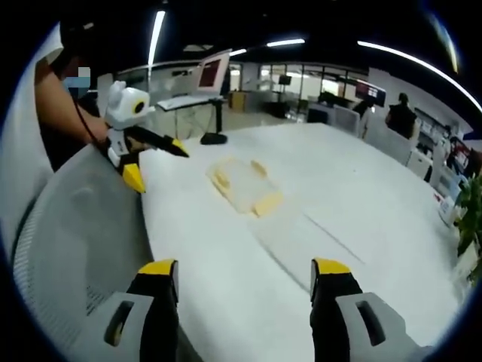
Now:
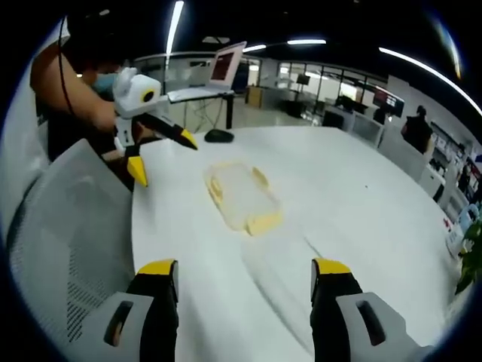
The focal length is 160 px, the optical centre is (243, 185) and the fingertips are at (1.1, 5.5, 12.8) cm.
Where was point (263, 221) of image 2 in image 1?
[266, 204]
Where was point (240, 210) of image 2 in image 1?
[246, 197]
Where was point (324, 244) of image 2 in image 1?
[324, 219]
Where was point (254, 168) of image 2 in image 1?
[253, 162]
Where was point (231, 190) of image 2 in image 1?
[236, 180]
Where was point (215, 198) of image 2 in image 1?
[221, 189]
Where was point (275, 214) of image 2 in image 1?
[276, 198]
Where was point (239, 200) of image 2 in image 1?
[243, 189]
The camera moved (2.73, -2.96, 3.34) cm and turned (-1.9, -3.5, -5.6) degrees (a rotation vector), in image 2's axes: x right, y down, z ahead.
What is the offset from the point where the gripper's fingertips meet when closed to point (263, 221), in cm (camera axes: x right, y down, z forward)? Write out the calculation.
In image 1: (266, 204)
Lens distortion: small
With the camera's turn undone = (266, 204) rotated by (1.9, 3.5, 5.6) degrees = (274, 201)
Parallax in y = 201 − 221 = -20 px
Pixels from centre = 201 − 185 = 16 px
Depth = (focal length × move down − pixels from centre × move ahead) / parallax = (160 × (-2.96) − 16 × 3.34) / (-20) = (-473.6 − 53.44) / (-20) = -527.04 / (-20) = 26.4 cm
Right of the camera ≈ 3.4 cm
Down from the camera ≈ 6.1 cm
Offset = (right, down, depth) − fingertips = (3.4, 6.1, 26.4) − (1.1, 5.5, 12.8) = (2.3, 0.6, 13.6) cm
Between the fingers? no
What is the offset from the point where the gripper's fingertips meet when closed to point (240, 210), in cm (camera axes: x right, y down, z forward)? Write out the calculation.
In image 1: (246, 197)
Lens distortion: small
With the camera's turn undone = (246, 197) rotated by (1.9, 3.5, 5.6) degrees = (255, 192)
Parallax in y = 192 − 210 = -18 px
Pixels from centre = 192 − 185 = 7 px
Depth = (focal length × move down − pixels from centre × move ahead) / parallax = (160 × (-2.96) − 7 × 3.34) / (-18) = (-473.6 − 23.38) / (-18) = -496.98 / (-18) = 27.6 cm
Right of the camera ≈ -0.4 cm
Down from the camera ≈ 4.5 cm
Offset = (right, down, depth) − fingertips = (-0.4, 4.5, 27.6) − (1.1, 5.5, 12.8) = (-1.5, -1.0, 14.8) cm
Between the fingers? no
